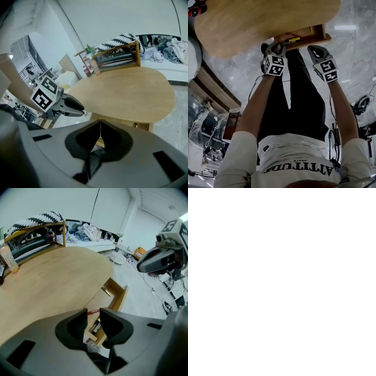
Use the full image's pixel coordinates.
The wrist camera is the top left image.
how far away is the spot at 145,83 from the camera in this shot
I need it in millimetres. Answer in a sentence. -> Measured from the camera, the spot at 145,83 is 260 millimetres away.
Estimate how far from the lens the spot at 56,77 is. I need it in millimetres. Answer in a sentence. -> In this image, the depth of the spot at 56,77 is roughly 1801 millimetres.
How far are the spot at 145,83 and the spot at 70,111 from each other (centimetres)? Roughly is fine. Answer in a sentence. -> In the real scene, the spot at 145,83 and the spot at 70,111 are separated by 43 centimetres, point to point.
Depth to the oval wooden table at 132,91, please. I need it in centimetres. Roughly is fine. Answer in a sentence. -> The camera is separated from the oval wooden table at 132,91 by 28 centimetres.
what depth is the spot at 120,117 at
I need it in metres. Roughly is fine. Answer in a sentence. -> In camera coordinates, the spot at 120,117 has a depth of 0.23 metres.
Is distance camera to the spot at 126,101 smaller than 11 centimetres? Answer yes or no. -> no
